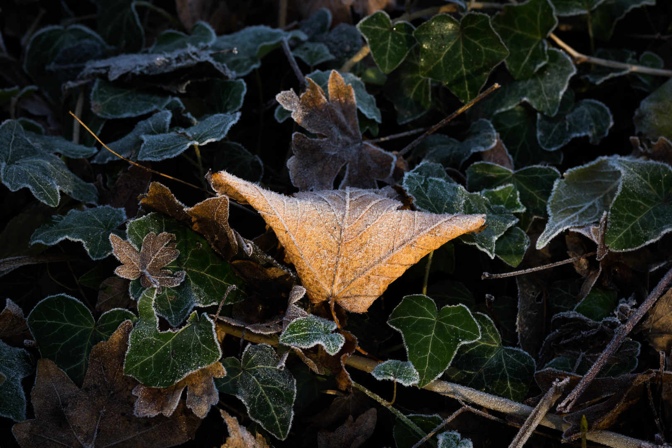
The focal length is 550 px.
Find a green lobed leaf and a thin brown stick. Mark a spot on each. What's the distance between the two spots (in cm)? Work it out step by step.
Green lobed leaf: at (191, 261), depth: about 27.9 cm
Thin brown stick: at (135, 163), depth: about 28.8 cm
Difference across the image: about 6.0 cm
Depth difference = 28.8 - 27.9 = 0.9 cm
Straight-line distance = sqrt(difference across the image^2 + depth difference^2) = sqrt(6.0^2 + 0.9^2) = 6.1 cm
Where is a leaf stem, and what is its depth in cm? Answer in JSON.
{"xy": [447, 119], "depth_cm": 33.2}
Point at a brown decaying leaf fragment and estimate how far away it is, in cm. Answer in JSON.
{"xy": [346, 238], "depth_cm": 26.5}
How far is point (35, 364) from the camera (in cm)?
27.6
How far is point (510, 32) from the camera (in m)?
0.375
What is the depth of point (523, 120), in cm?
38.5
